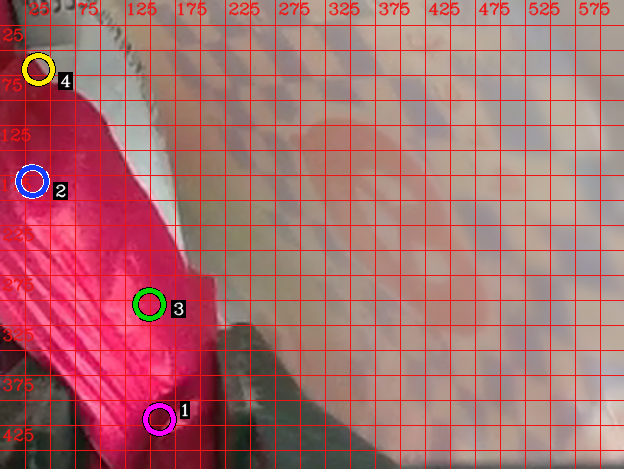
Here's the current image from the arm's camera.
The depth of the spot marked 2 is twelve centimetres.
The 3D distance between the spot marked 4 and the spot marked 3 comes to four centimetres.
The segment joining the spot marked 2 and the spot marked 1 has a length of four centimetres.
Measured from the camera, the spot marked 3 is twelve centimetres away.
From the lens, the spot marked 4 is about fourteen centimetres away.
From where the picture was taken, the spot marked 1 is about twelve centimetres away.
